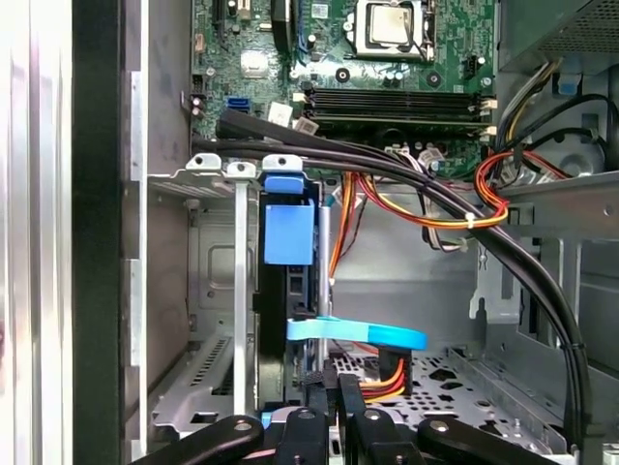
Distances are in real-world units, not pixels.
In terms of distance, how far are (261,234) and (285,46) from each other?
16.9cm

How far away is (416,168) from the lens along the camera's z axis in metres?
0.267

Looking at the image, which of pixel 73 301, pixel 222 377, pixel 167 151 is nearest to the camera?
pixel 73 301

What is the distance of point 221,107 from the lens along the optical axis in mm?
302

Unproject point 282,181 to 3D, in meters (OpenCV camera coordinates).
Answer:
(-0.011, -0.024, 0.163)

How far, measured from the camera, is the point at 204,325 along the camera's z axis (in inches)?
12.55

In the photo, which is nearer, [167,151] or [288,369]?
[288,369]

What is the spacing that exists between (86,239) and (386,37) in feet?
0.873

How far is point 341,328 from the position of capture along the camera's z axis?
16.2 centimetres

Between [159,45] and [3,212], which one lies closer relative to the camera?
[159,45]

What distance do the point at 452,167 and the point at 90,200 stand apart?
265 mm

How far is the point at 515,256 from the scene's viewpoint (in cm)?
22.2

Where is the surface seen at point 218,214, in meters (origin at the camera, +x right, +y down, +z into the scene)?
(-0.076, -0.019, 0.318)

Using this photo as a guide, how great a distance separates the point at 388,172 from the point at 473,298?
111 millimetres

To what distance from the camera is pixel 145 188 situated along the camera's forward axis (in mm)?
156

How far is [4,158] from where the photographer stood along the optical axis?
1.033ft

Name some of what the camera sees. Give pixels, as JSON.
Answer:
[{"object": "blue cable", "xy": [356, 335]}]

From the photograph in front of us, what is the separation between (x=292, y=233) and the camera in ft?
0.551
